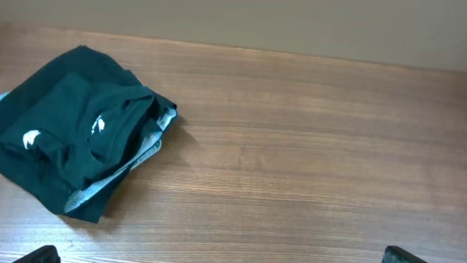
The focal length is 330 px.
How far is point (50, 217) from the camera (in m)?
0.513
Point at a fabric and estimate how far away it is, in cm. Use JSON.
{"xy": [46, 134], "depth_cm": 47.7}
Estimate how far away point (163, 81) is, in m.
0.690
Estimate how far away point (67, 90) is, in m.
0.524
